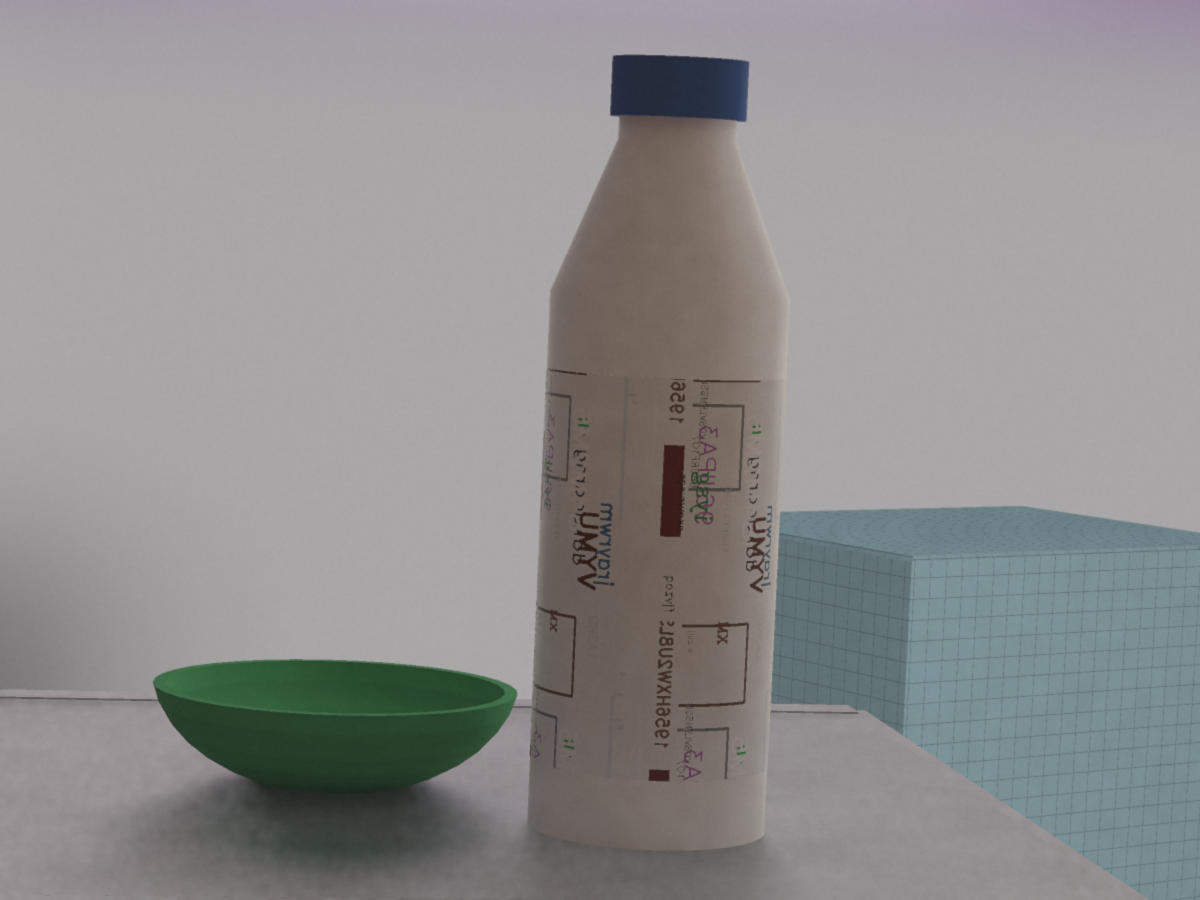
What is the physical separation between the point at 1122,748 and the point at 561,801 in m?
2.005

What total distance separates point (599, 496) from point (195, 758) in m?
0.147

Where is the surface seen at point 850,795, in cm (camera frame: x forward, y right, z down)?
(77.4, 6.0, 8.2)

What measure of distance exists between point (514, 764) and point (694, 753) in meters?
0.107

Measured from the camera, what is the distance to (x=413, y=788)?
2.486ft

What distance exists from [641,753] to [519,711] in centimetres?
18.4

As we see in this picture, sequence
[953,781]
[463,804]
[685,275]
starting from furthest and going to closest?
[953,781]
[463,804]
[685,275]

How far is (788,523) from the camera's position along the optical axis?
8.942ft

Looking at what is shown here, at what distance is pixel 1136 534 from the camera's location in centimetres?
276.5

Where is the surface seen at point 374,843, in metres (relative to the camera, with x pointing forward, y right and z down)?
(0.692, -0.048, 0.084)

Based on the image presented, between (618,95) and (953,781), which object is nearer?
(618,95)

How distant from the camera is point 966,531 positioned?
2.725m

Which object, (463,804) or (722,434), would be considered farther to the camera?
(463,804)

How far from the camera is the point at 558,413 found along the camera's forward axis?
70.4 centimetres

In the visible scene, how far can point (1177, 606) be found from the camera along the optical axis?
2.678 meters

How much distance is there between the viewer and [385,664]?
80.3cm

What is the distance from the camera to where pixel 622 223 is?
69.7 cm

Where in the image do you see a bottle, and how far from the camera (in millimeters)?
[661,482], 692 millimeters
